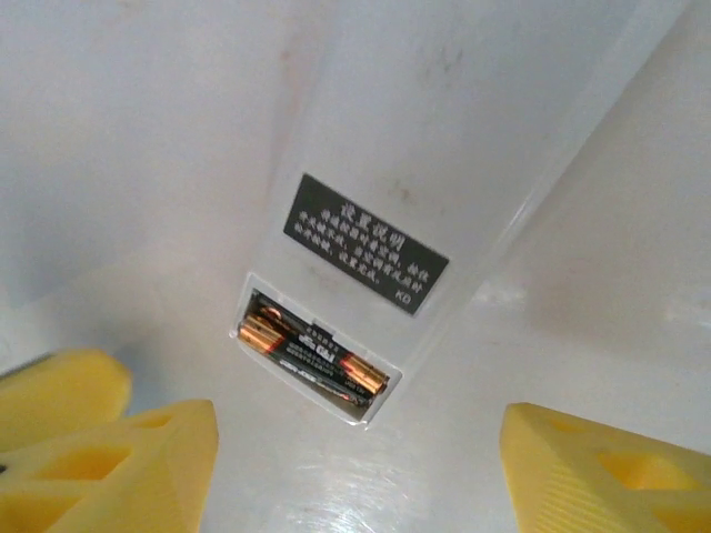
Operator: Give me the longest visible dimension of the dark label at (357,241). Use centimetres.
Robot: About 3.6 cm
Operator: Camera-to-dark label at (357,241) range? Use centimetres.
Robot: About 9.6 cm
